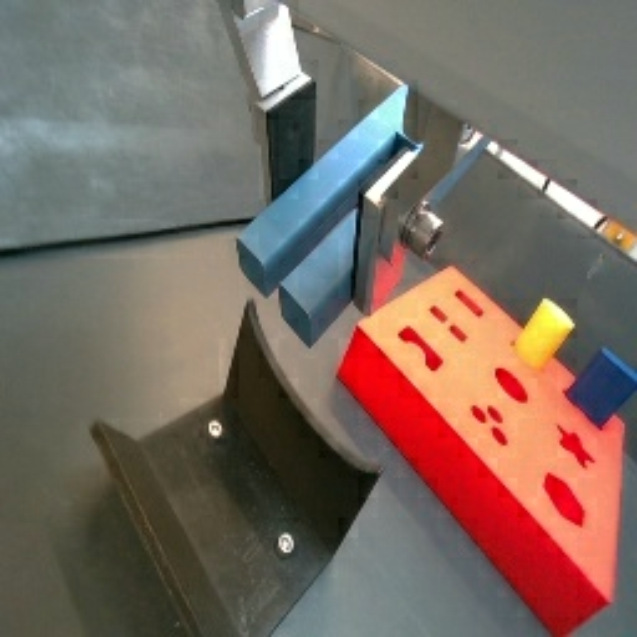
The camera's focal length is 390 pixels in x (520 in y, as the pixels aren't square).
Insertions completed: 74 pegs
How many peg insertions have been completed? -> 74 pegs
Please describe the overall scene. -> A red block with variously shaped holes rests on a grey surface, with a yellow cylinder and a dark blue peg standing on it. To its left is a dark bracket fastened with two screws. Blue gripper fingers and metal parts extend into the view from above.
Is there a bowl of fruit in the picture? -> No, there is no bowl of fruit in the picture.
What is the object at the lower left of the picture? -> It is a dark, curved-sided holder or bracket with two screws in its base.
Compute the depth of the dark blue peg @ (605, 381) in camera coordinates. [inches] -> 15.0 inches
